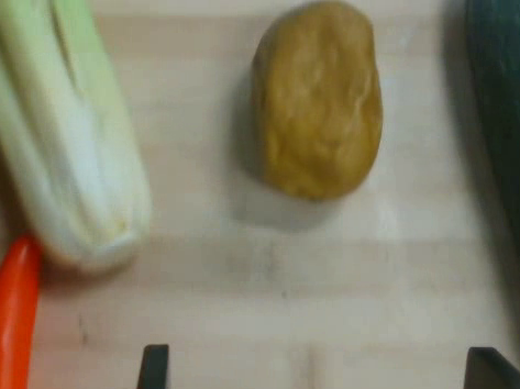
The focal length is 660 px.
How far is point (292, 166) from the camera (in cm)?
30.7
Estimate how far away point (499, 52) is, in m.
0.331
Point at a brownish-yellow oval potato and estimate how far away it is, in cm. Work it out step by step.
Location: (318, 106)
Edges: (305, 6), (329, 198)
Apparent span = √((329 − 305)² + (198 − 6)²) = 193 px
Physical span ≈ 9.5 cm
Depth = focal length × physical span ÷ apparent span = 660 × 9.5 ÷ 193 = 32.5 cm
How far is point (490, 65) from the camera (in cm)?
33.4
